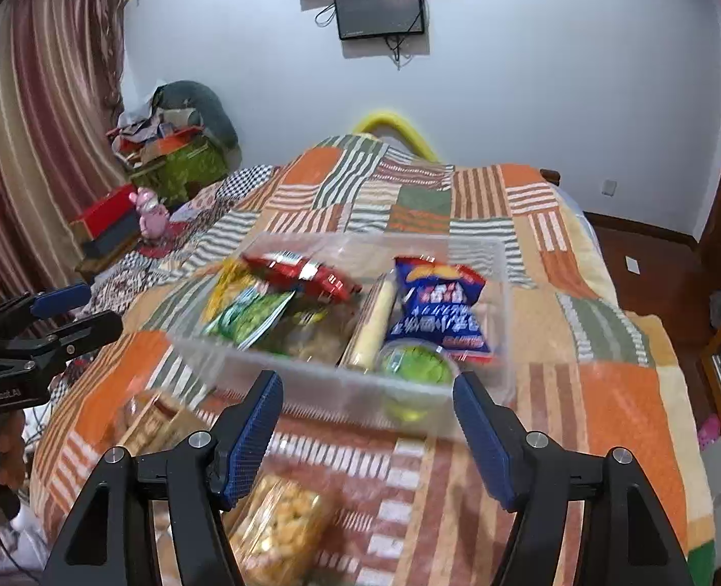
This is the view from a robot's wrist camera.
Which object has the greater depth, the spot at (335, 306) or the spot at (380, 153)? The spot at (380, 153)
Which object has the greater depth, the spot at (602, 209) or the spot at (459, 289)? The spot at (602, 209)
Which object has the greater depth, the spot at (445, 496) or the spot at (236, 312)? The spot at (236, 312)
